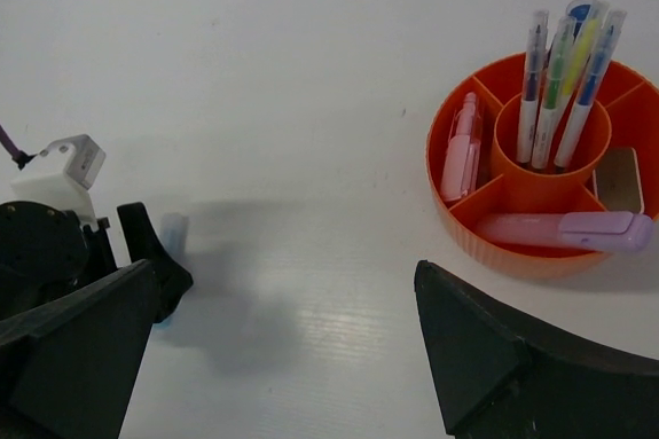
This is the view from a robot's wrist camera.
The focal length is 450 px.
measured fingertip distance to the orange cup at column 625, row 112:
27.8cm
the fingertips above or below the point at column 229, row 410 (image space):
above
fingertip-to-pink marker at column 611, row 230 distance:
19.6cm
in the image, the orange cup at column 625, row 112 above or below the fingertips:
above
